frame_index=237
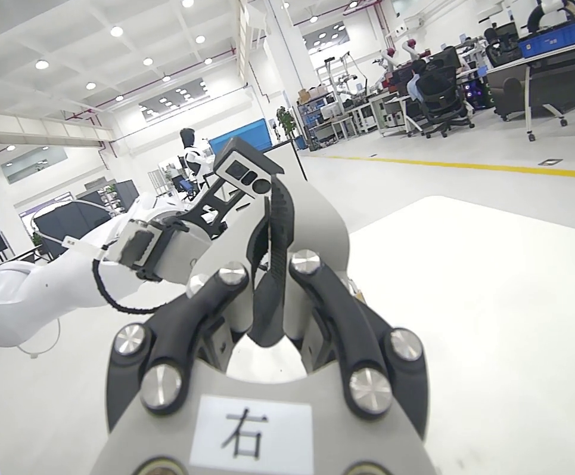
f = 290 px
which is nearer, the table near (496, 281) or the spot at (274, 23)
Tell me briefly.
The table near (496, 281) is in front.
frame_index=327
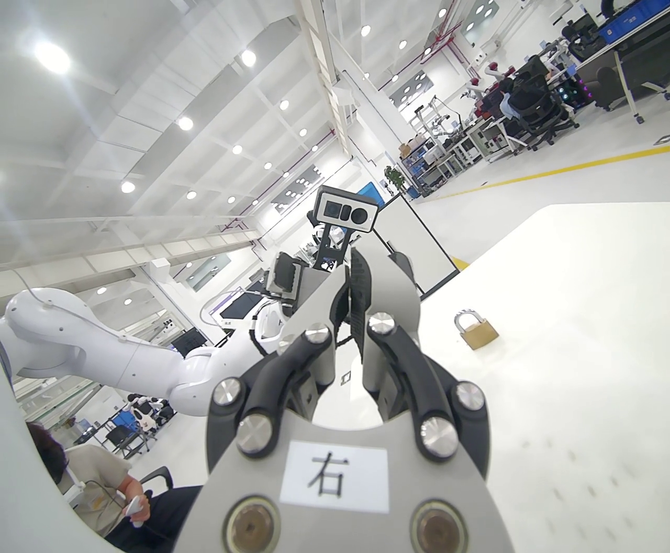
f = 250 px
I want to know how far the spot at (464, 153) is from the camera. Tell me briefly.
562 centimetres.
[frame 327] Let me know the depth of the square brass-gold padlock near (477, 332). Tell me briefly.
36 centimetres or so.
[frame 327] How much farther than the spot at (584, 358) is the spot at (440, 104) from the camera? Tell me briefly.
Looks like 575 centimetres.
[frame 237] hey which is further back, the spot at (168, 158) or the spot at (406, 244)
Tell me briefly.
The more distant is the spot at (168, 158).
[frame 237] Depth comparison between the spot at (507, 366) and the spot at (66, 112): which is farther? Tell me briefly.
My answer is the spot at (66, 112).
